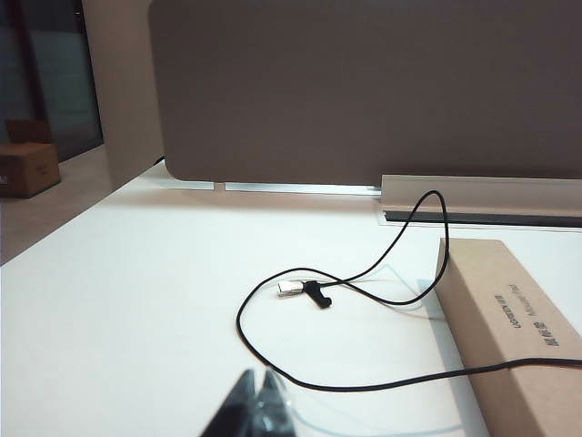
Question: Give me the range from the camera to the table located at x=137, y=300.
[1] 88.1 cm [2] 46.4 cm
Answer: [2]

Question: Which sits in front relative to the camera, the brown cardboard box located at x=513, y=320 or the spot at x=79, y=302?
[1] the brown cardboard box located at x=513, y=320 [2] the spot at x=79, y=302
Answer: [1]

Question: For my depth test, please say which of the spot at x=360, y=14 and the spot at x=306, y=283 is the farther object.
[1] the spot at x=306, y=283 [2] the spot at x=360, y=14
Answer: [2]

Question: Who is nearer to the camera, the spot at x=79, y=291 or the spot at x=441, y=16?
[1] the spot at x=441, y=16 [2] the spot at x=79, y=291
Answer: [2]

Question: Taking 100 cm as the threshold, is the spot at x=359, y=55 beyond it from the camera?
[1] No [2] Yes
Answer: [1]

